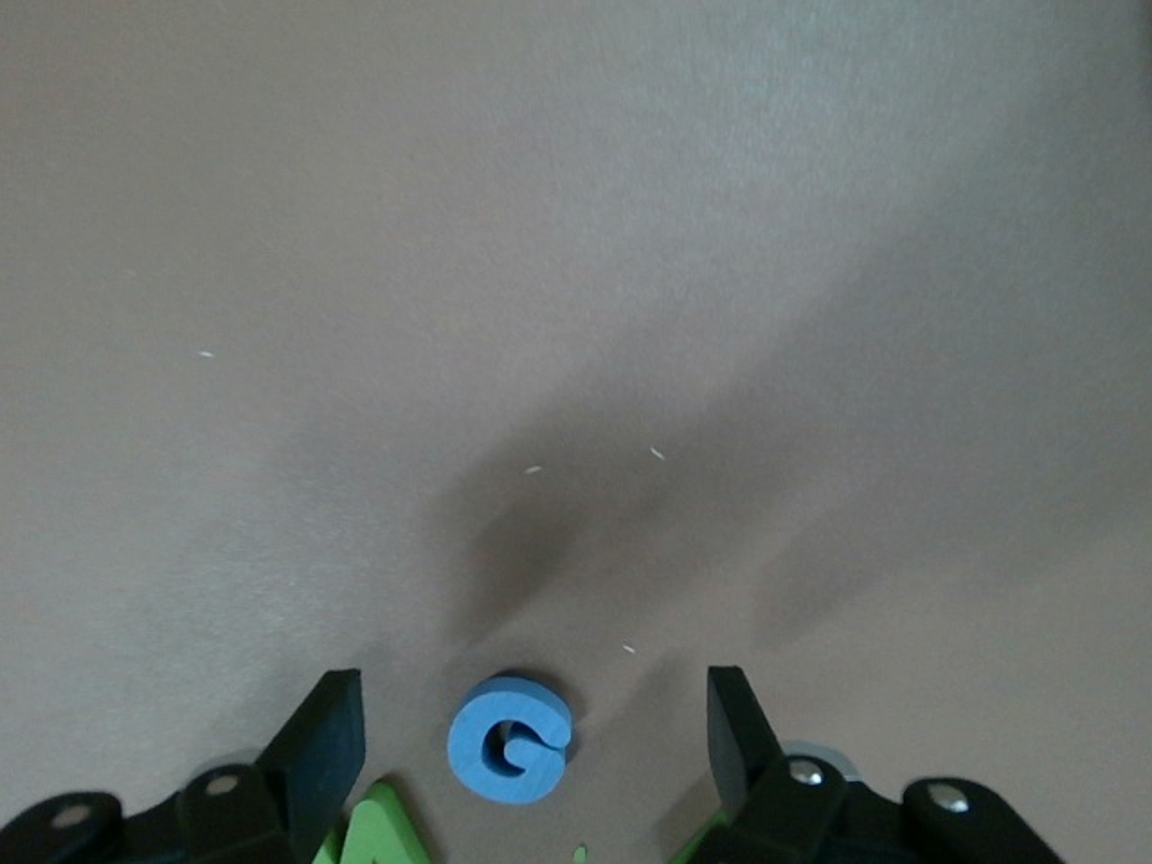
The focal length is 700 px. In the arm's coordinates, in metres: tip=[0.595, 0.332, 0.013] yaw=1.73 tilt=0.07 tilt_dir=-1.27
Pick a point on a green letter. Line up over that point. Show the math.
Green letter: at (386, 832)
Where the gripper would land: (543, 653)
Error right in the picture ~ -0.042 m
Error up in the picture ~ -0.049 m
Picture right, in the arm's axes = (cos(yaw), sin(yaw)) = (cos(1.73), sin(1.73)) = (-0.159, 0.987)
Picture up, in the arm's axes = (-sin(yaw), cos(yaw)) = (-0.987, -0.159)
Move = error right * picture right + error up * picture up = -0.042 * (-0.159, 0.987) + (-0.049) * (-0.987, -0.159) = (0.055, -0.034) m
Target = tip + move = (0.595, 0.332) + (0.055, -0.034) = (0.650, 0.298) m
Distance to move = sqrt(0.055**2 + (-0.034)**2) = 0.065 m
Already lined up (within 0.02 m)? 0.065 >= 0.02, so no
